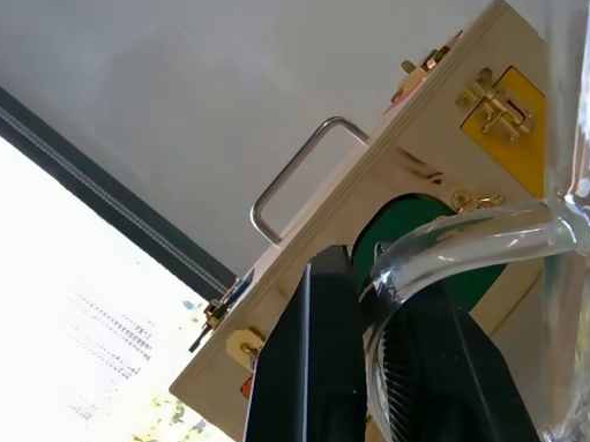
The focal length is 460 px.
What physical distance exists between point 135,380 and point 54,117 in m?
0.775

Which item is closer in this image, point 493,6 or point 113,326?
point 493,6

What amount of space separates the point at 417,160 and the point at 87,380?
1.142 m

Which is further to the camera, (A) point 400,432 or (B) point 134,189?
(B) point 134,189

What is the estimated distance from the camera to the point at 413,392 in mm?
63

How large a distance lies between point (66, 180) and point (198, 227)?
0.173 meters

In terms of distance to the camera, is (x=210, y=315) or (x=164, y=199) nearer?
(x=210, y=315)

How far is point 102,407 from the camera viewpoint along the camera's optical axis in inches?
44.76

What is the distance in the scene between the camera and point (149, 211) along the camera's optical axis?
616 mm

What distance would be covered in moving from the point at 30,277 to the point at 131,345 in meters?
0.290

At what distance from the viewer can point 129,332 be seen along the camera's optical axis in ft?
3.821

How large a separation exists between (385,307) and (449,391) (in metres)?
0.017

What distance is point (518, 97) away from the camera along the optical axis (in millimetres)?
251

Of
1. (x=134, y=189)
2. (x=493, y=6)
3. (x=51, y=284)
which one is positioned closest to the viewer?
(x=493, y=6)

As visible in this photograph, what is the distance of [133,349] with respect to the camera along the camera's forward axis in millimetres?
1160

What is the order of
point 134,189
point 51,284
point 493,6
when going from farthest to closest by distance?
point 51,284, point 134,189, point 493,6

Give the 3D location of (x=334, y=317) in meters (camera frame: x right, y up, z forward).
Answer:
(0.006, -0.015, 0.067)

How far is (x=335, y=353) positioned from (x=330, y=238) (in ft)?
0.607

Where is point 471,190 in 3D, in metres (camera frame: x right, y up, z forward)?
(0.100, 0.017, 0.252)

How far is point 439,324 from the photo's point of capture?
6.8cm

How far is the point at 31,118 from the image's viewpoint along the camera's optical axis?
0.598 metres

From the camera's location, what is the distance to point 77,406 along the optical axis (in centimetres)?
112.7

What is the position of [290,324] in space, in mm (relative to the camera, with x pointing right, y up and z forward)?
(-1, -16, 71)
